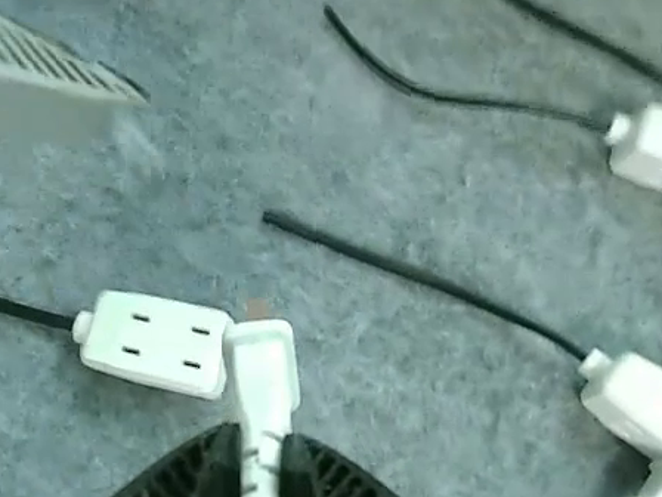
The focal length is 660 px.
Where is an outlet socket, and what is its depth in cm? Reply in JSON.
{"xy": [152, 343], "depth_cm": 22.7}
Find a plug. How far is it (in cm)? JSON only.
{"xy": [263, 363], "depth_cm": 13.1}
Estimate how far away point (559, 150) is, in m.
0.27
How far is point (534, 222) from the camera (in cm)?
26.0
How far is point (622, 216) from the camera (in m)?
0.26
